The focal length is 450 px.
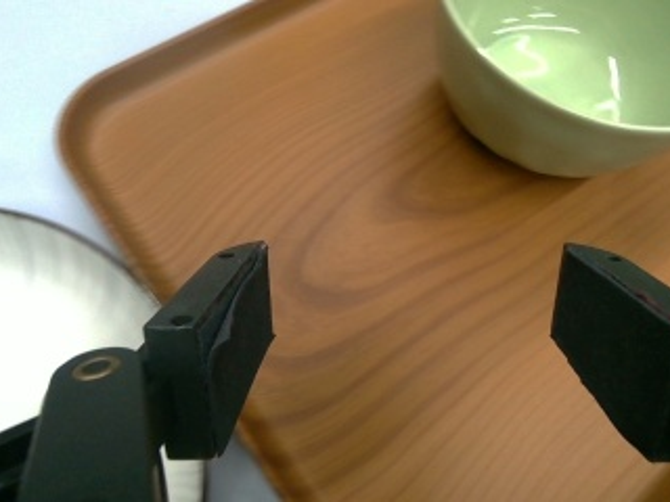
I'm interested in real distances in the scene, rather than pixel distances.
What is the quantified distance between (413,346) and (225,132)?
0.12 metres

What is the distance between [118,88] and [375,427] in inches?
6.90

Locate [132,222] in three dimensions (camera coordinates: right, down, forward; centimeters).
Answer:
(-7.9, -1.1, 18.3)

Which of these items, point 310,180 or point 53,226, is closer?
point 53,226

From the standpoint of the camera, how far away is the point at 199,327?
2.78 inches

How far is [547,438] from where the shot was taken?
0.16m

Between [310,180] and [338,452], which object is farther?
[310,180]

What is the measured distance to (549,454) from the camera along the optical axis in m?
0.15

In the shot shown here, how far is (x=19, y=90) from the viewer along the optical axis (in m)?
0.21

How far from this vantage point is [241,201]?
18.8 centimetres

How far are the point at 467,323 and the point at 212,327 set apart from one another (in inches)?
4.77

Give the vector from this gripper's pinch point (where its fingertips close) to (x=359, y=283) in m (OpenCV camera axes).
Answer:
(-0.009, 0.006, 0.065)

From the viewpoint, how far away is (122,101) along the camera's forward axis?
20.2 centimetres

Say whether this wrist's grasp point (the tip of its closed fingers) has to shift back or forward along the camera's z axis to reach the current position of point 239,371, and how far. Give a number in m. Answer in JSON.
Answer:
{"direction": "back", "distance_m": 0.027}

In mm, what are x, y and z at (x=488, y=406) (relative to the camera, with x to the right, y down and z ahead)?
(56, 57, 160)

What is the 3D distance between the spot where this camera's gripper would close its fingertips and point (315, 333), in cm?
6.8

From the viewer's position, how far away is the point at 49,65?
0.21 meters

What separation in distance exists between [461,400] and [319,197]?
0.10m

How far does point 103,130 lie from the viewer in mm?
198

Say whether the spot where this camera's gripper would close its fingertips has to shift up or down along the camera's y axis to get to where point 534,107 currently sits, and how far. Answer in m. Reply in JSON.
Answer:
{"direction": "up", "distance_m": 0.052}

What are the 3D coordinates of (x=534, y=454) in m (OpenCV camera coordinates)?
(0.071, 0.072, 0.155)

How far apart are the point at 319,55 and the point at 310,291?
0.12m

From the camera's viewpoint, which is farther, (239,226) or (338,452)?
(239,226)

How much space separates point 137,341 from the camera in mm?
153

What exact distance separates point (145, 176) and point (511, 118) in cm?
14.4
